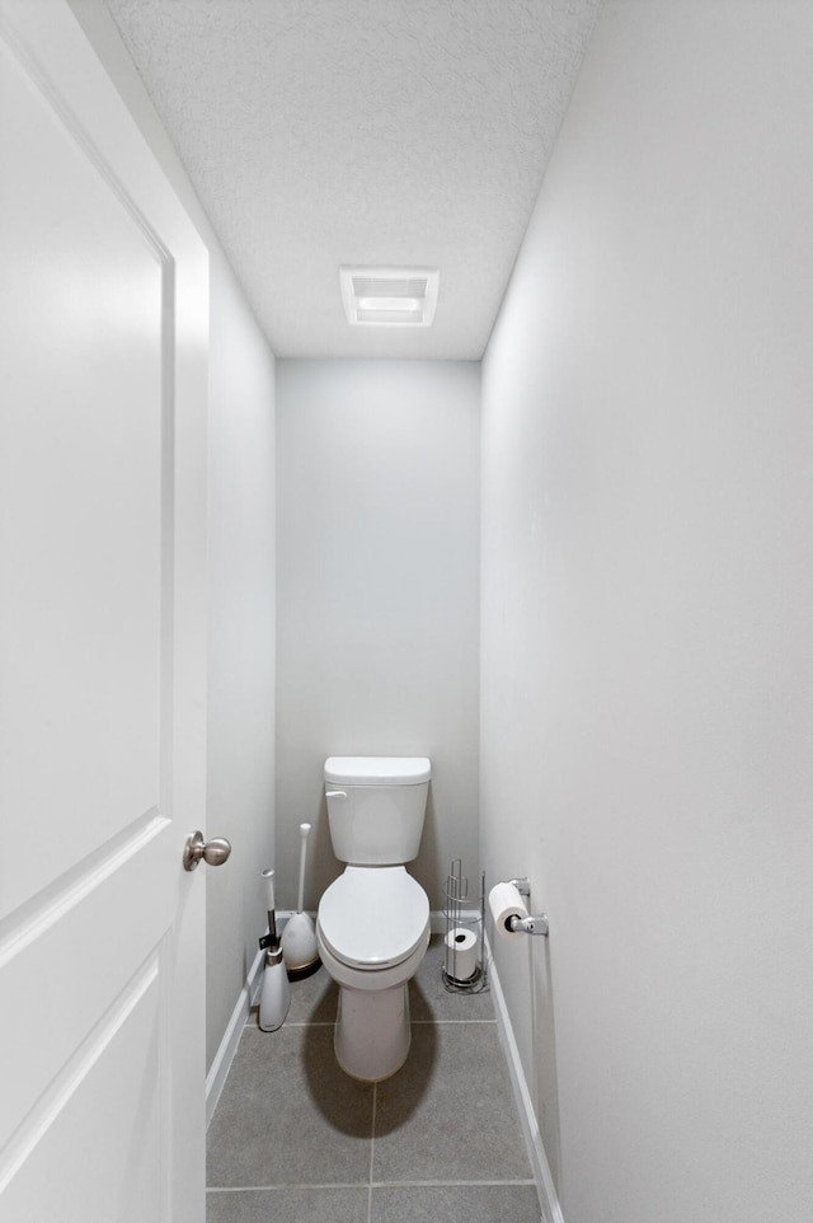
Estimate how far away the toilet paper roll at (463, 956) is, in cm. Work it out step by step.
Endpoints: (461, 927), (462, 984)
Physical size ≈ 20.1 cm
Apparent size = √((462 - 461)² + (984 - 927)²) = 57 px
Focal length ≈ 560 px
Depth = focal length × physical size / apparent size = 560 × 20.1 / 57 = 197.5 cm
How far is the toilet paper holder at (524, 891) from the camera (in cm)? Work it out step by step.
Endpoints: (525, 878), (525, 934)
Physical size ≈ 12.3 cm
Apparent size = 934 - 878 = 56 px
Depth = focal length × physical size / apparent size = 560 × 12.3 / 56 = 123.0 cm
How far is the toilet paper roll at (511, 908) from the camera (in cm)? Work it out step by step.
Endpoints: (498, 883), (515, 934)
Physical size ≈ 12.0 cm
Apparent size = √((515 - 498)² + (934 - 883)²) = 54 px
Depth = focal length × physical size / apparent size = 560 × 12.0 / 54 = 124.4 cm
